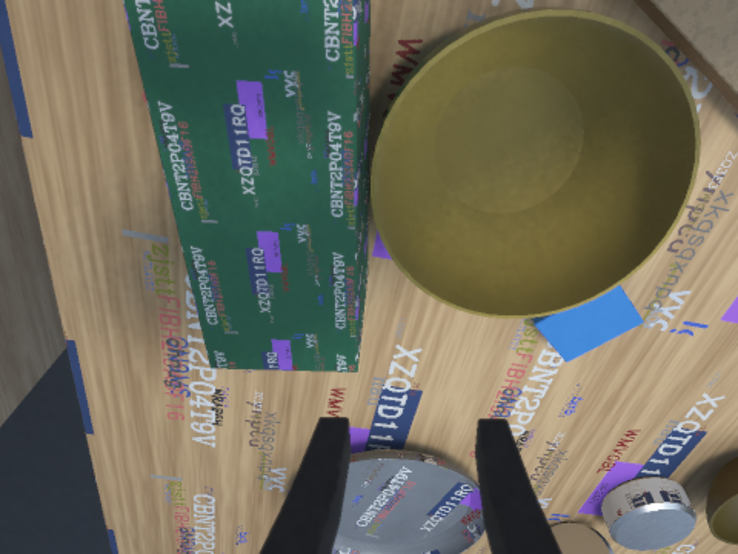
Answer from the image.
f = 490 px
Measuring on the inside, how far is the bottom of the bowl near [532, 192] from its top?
Approximately 7cm.
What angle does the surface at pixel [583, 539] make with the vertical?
Approximately 0°.
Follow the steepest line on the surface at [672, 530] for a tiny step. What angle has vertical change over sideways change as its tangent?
Approximately 0°.
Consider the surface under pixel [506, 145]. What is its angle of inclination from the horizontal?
Approximately 0°.
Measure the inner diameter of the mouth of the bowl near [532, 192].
Approximately 15cm.
